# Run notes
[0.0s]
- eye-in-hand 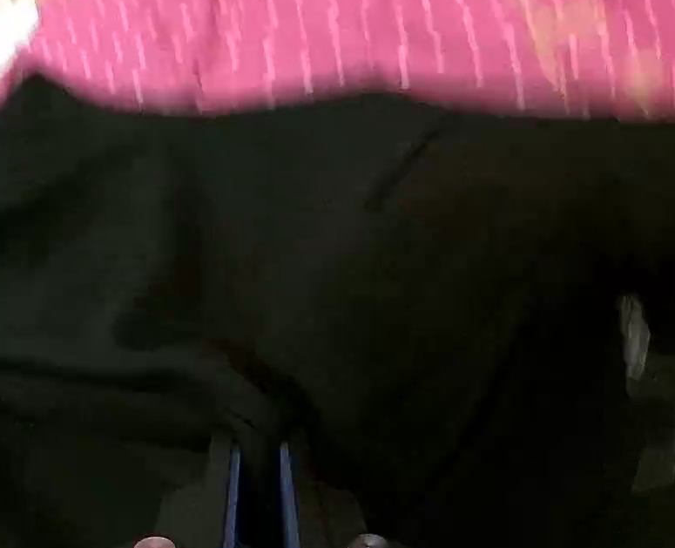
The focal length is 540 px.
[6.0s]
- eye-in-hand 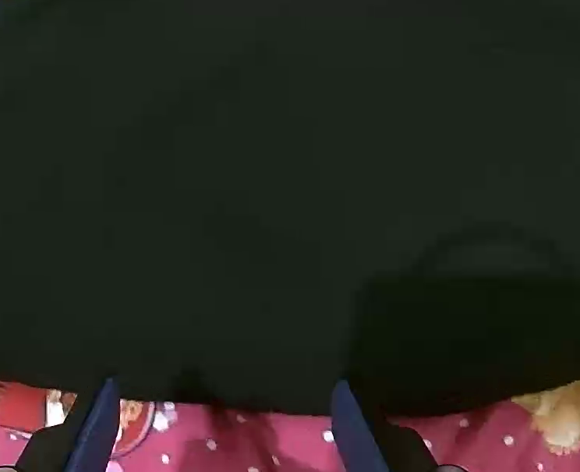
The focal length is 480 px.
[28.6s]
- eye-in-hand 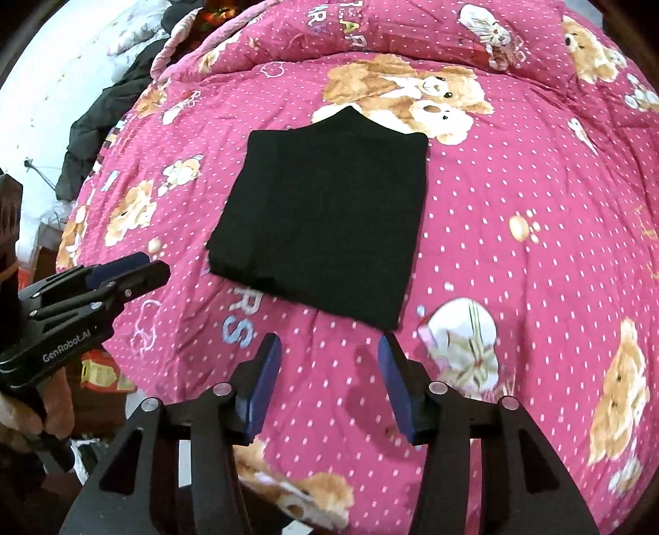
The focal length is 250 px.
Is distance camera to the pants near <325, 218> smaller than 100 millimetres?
no
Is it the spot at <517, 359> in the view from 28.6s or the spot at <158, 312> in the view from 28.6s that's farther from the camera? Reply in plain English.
Of the two, the spot at <517, 359> in the view from 28.6s and the spot at <158, 312> in the view from 28.6s, the farther is the spot at <158, 312> in the view from 28.6s.
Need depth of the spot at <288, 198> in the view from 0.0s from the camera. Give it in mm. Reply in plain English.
The estimated depth of the spot at <288, 198> in the view from 0.0s from the camera is 195 millimetres.
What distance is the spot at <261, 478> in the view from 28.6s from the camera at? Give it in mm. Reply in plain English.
The spot at <261, 478> in the view from 28.6s appears at a camera distance of 236 millimetres.
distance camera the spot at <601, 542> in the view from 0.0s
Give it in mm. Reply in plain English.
The distance between the lens and the spot at <601, 542> in the view from 0.0s is 148 millimetres.
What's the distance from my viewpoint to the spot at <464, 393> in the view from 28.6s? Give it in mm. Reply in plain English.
Looking through the camera, the spot at <464, 393> in the view from 28.6s is about 174 millimetres away.
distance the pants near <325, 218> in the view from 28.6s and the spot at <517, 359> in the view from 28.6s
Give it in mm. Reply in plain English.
The real-world distance between the pants near <325, 218> in the view from 28.6s and the spot at <517, 359> in the view from 28.6s is approximately 218 millimetres.
